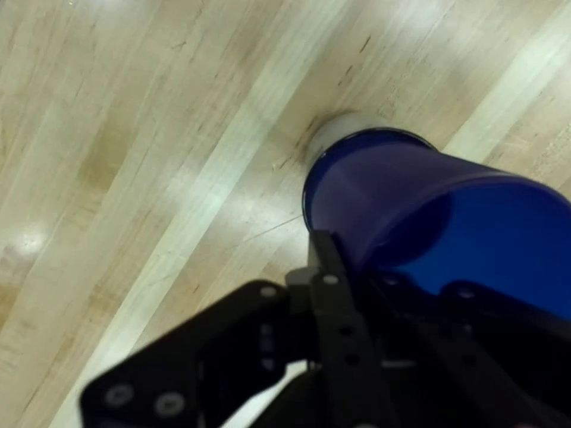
* **the point at <564, 212> compared to the point at <137, 390>, nearer:** the point at <137, 390>
* **distance camera to the point at <144, 88>:** 30 centimetres
* **lens-to-point at <404, 191> distance:** 15 centimetres
* **farthest of the point at <485, 24> and the point at <171, 220>:** the point at <171, 220>
